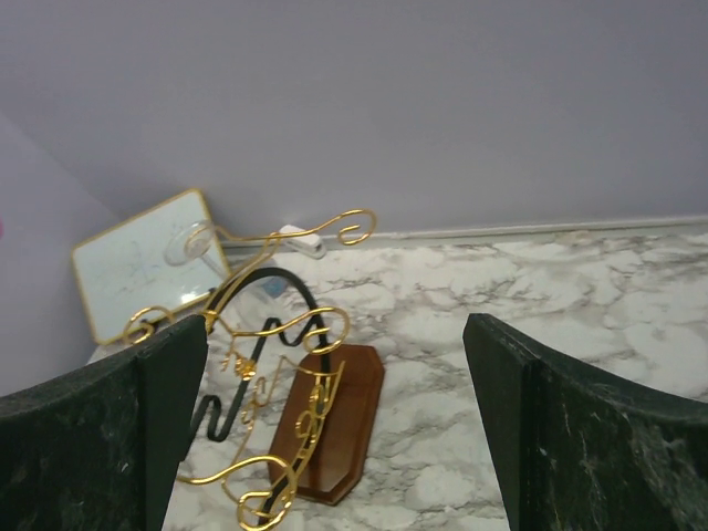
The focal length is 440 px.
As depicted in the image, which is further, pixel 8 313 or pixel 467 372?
pixel 8 313

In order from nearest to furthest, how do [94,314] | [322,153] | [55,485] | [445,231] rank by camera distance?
[55,485] < [322,153] < [445,231] < [94,314]

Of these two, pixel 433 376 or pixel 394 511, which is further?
pixel 433 376

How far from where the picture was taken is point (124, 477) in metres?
0.09

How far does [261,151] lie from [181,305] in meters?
0.33

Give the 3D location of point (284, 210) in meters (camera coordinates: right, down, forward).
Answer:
(-0.135, -0.108, 0.828)

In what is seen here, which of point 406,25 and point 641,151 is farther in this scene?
point 641,151

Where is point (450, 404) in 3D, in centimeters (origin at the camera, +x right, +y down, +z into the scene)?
(12.2, 17.6, 55.9)

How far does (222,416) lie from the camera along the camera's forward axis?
676 mm

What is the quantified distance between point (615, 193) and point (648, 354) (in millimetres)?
237

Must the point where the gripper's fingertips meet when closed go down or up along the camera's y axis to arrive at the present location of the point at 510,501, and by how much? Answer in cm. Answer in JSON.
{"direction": "down", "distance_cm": 4.2}

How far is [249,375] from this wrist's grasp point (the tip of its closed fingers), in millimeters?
323

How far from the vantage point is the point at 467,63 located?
0.52 metres

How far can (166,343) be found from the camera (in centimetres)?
11.5

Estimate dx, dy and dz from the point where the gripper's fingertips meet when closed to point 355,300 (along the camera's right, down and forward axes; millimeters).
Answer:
(6, 36, 571)

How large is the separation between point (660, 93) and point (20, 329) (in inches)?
41.18

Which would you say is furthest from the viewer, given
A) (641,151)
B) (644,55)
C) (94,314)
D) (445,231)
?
(94,314)

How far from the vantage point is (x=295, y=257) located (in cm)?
83.7

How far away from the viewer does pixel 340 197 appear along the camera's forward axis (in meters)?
0.76

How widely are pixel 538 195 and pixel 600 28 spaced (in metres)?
0.25

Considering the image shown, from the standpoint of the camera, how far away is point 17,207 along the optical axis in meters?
0.78

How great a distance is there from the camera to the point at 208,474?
614 millimetres

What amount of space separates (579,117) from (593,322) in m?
0.26

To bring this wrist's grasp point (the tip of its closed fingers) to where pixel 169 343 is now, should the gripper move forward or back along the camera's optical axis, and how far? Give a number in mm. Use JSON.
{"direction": "back", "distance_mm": 32}

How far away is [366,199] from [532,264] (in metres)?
0.29

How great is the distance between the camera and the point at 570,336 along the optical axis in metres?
0.56

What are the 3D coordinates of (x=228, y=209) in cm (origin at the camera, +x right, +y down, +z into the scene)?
(-25.4, -11.5, 86.6)
